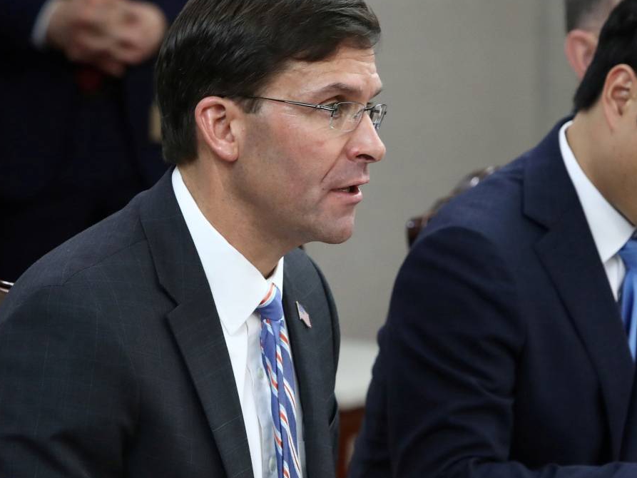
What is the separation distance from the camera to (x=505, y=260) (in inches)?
215

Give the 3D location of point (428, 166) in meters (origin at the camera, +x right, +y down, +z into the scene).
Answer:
(0.38, -0.25, 11.81)

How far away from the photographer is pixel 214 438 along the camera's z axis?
14.5 ft

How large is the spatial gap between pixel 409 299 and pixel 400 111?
615 cm

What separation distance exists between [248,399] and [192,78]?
473 mm

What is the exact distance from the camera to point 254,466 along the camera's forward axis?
461 centimetres

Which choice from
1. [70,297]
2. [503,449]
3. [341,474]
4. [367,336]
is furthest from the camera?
[367,336]

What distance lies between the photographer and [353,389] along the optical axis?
9375mm

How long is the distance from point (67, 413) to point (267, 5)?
0.72 metres

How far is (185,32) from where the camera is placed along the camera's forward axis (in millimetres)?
4777

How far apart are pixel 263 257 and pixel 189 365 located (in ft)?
1.15

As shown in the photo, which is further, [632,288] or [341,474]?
[341,474]

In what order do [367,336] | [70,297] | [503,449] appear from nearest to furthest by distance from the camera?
[70,297]
[503,449]
[367,336]

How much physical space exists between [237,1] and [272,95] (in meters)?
0.14

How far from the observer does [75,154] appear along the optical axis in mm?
8251

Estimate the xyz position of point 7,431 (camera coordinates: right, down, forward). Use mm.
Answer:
(-390, 242, 4266)

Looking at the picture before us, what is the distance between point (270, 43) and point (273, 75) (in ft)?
0.15

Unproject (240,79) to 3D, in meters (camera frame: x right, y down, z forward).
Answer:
(-0.11, -0.22, 4.70)

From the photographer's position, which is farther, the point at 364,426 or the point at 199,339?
the point at 364,426

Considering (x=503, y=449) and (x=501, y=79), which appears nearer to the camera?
(x=503, y=449)

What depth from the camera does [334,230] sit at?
15.6 feet

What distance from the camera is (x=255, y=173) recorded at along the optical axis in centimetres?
470

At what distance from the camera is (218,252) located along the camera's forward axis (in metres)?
4.65
